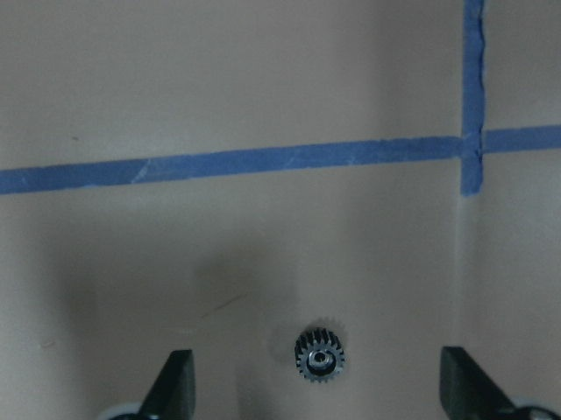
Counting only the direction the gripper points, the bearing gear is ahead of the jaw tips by 21 millimetres.
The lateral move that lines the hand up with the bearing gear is 3 millimetres to the right.
